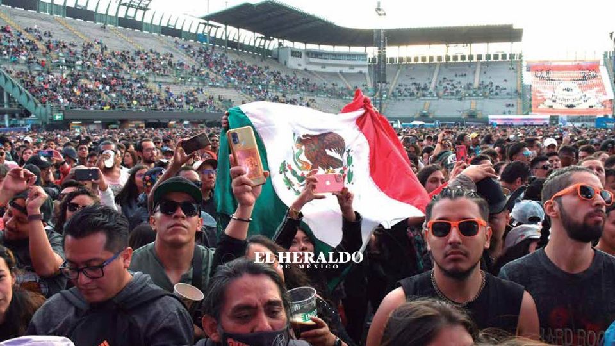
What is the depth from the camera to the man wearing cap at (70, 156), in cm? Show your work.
Edges: (65, 146), (75, 166)
Actual size across the view ≈ 36.9 cm
Size in pixels = √((75 − 65)² + (166 − 146)²) = 22 px
Focal length ≈ 550 px
Distance = focal length × actual size ÷ size in pixels = 550 × 36.9 ÷ 22 = 922.5 cm
